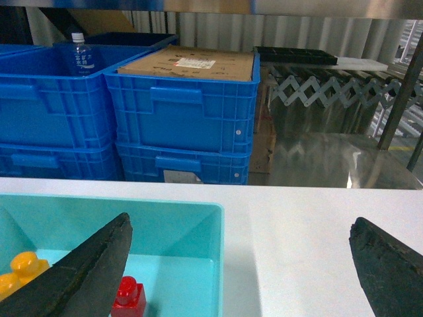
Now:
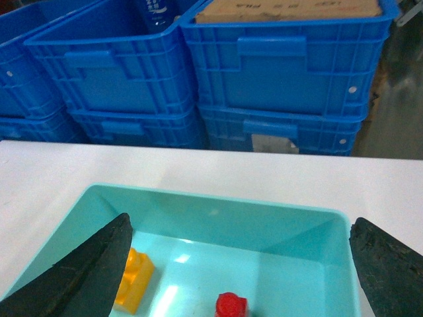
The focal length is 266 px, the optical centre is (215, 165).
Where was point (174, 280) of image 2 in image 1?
hidden
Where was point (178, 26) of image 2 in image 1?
[102, 74]
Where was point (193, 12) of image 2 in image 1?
[116, 66]
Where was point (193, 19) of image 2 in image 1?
[116, 70]
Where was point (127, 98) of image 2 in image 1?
[45, 132]
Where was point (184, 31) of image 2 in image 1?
[107, 78]
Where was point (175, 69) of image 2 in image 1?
[95, 108]
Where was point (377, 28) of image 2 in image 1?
[248, 88]
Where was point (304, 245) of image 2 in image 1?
[196, 242]
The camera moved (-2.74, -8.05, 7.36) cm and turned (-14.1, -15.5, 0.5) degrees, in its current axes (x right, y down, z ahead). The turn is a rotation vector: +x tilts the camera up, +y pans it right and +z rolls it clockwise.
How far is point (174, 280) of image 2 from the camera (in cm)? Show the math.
Same point in image 1: hidden, so can't triangulate
Estimated depth ≈ 34.1 cm
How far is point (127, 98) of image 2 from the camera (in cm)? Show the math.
Same point in image 1: (45, 132)
Lens distortion: small
With the camera's turn undone = (45, 132) rotated by (14.1, 15.5, -0.5) degrees = (126, 71)
Shift in y = 71 - 98 = -27 px
Pixels from centre = 71 - 165 = -94 px
Depth = (focal length * move down - pixels from centre * move ahead) / shift = (266 * (-8.05) - (-94) * 7.36) / (-27) = (-2141.3 - (-691.84)) / (-27) = -1449.46 / (-27) = 53.7 cm
